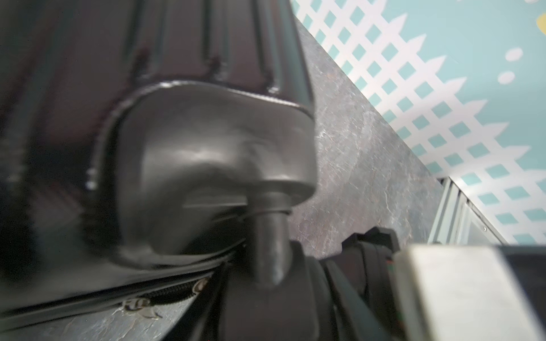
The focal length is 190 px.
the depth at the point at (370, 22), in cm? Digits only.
48.7
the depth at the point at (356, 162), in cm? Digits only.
40.4
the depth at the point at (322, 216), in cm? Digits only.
31.9
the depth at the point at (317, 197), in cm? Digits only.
32.9
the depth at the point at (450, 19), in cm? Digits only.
39.1
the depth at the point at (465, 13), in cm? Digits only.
37.5
